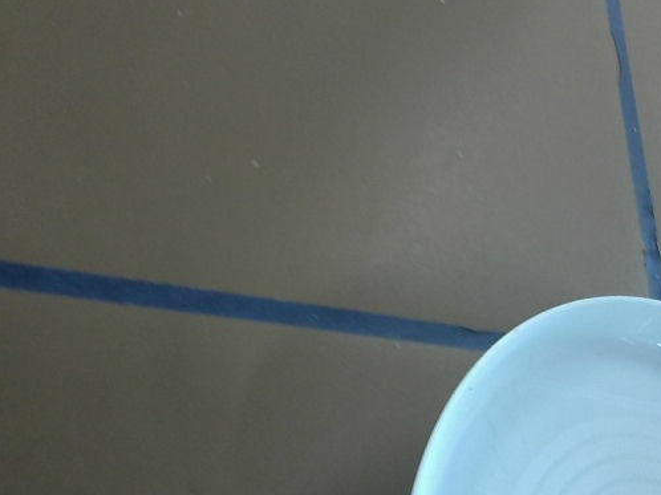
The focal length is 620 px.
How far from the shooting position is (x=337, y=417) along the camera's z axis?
22.4 cm

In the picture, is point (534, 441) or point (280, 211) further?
point (280, 211)

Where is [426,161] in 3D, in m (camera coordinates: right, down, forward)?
(0.044, -0.039, 0.281)

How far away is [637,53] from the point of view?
0.348 m

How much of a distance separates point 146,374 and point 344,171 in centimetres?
11.7

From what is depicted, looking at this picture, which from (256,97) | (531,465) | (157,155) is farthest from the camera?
(256,97)

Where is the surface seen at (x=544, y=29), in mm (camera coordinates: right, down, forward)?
(117, -119, 337)

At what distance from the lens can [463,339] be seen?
25.0 cm

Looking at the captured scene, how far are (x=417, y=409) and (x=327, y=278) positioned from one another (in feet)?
0.204

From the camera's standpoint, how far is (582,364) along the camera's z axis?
8.15 inches

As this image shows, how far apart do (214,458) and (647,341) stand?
157mm

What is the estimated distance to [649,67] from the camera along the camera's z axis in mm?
346

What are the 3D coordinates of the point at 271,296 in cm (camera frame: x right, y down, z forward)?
(-2.3, 1.9, 23.7)

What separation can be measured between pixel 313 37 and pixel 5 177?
145 mm

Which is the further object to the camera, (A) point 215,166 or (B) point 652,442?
(A) point 215,166

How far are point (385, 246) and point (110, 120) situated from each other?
4.75 inches

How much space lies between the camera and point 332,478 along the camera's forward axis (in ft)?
0.707

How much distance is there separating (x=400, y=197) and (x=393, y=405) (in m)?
0.091

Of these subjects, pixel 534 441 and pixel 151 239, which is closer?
pixel 534 441

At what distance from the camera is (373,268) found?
253 millimetres

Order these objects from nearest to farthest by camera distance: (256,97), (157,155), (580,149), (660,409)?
(660,409)
(157,155)
(256,97)
(580,149)

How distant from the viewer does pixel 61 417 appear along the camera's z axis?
200 mm

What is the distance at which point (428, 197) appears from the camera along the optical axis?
0.898 ft
